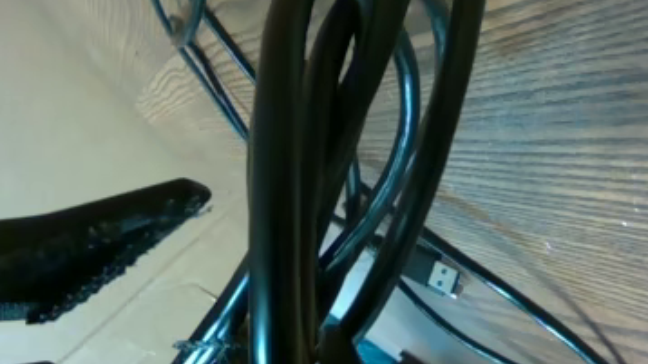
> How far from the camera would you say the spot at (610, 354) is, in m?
about 0.218 metres
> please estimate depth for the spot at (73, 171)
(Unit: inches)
about 34.0 inches
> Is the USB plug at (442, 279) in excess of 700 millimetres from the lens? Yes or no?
no
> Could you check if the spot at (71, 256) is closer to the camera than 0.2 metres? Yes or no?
yes
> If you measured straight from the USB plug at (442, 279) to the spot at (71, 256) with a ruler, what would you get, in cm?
about 19.2 centimetres
